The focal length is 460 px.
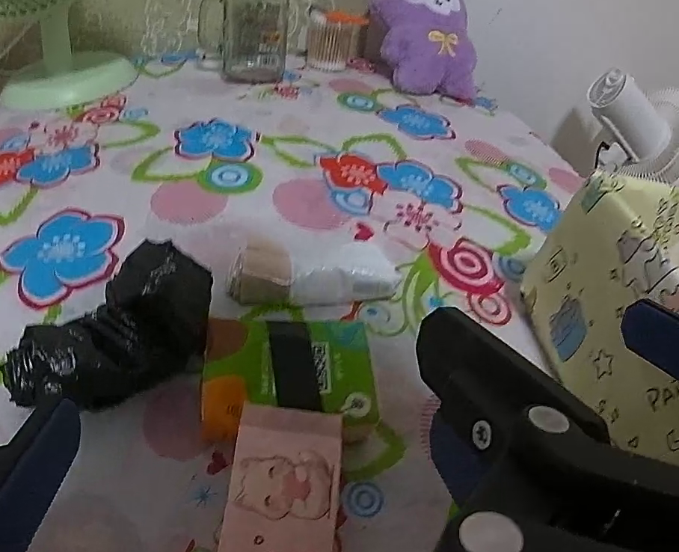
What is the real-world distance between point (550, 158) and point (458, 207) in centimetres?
21.0

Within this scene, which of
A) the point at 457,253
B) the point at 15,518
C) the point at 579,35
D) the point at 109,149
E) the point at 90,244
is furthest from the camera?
the point at 579,35

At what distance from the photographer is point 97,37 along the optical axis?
512 millimetres

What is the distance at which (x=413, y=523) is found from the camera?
169 mm

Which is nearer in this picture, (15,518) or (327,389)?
(15,518)

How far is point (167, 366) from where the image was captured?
0.19 metres

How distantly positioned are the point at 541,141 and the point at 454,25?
186 mm

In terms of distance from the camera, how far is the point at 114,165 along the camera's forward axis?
0.33 metres

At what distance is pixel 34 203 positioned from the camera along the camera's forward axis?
276 mm

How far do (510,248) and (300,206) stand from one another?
6.15 inches

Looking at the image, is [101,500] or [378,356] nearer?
[101,500]

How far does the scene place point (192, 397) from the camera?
0.19m

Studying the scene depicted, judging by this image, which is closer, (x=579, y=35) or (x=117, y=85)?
(x=117, y=85)

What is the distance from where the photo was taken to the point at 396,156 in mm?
402

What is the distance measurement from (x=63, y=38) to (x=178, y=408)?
463mm

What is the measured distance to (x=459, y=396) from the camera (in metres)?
0.08

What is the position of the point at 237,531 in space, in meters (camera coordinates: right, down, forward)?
(-0.032, 0.089, 0.140)

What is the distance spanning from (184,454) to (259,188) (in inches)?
8.20

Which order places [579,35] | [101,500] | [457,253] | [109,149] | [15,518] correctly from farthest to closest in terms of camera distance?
[579,35]
[109,149]
[457,253]
[101,500]
[15,518]

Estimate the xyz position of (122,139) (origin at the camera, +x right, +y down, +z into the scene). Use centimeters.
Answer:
(-18.7, -12.2, 36.0)

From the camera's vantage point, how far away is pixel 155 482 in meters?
0.16

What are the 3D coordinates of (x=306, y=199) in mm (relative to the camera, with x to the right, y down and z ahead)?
(-23, -54, 325)

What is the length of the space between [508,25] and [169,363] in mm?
756
